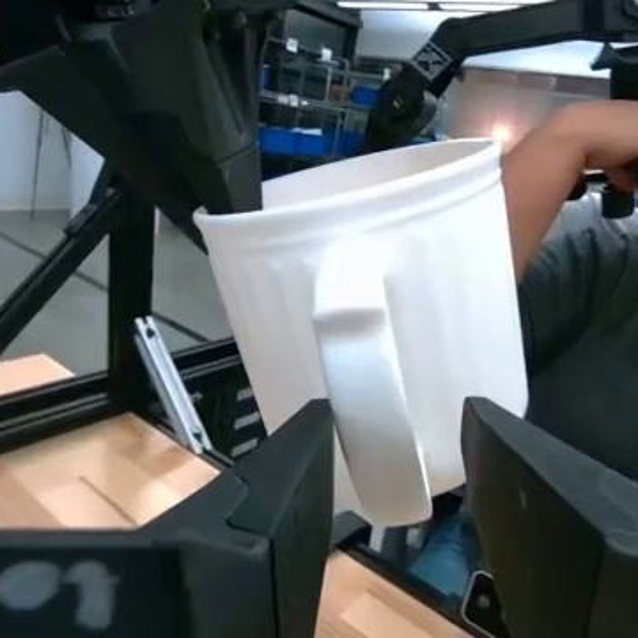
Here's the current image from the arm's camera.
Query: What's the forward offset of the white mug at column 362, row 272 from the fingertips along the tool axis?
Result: 2.1 centimeters
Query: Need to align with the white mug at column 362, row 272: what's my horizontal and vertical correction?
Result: 0.8 centimeters to the left and 2.4 centimeters up
